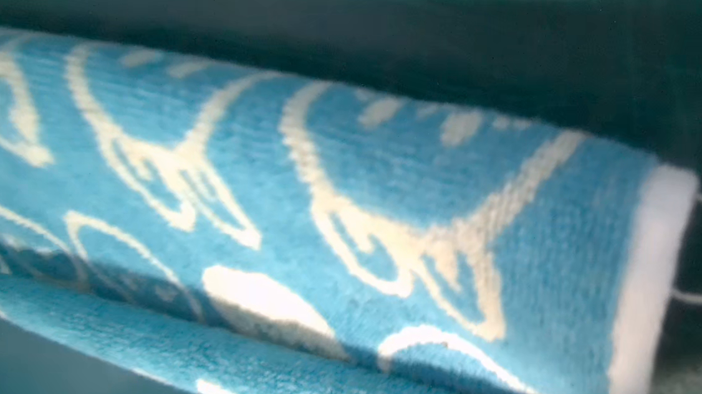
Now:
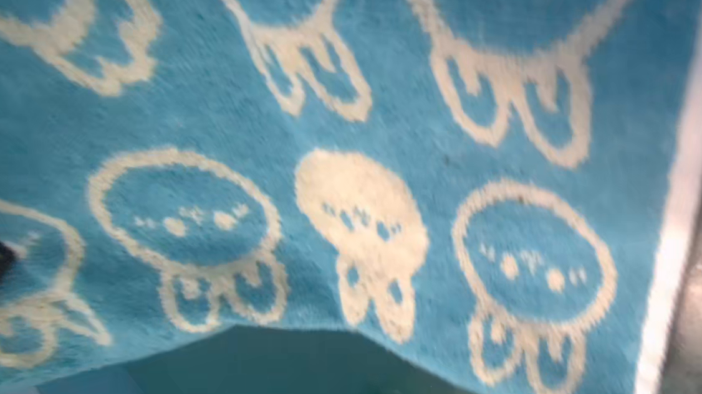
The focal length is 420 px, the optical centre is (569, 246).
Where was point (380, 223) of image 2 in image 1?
moved
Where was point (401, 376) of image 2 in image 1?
hidden
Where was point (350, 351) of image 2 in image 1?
hidden
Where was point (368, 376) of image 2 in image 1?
hidden
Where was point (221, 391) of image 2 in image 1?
out of view
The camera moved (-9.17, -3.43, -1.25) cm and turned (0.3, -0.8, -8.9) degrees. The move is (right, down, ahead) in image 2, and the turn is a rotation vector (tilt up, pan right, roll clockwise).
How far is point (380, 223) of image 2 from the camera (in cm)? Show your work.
Match in image 1: it moved, so can't triangulate
Depth ≈ 14.1 cm
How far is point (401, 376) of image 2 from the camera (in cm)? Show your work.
Match in image 1: hidden, so can't triangulate
Depth ≈ 21.3 cm
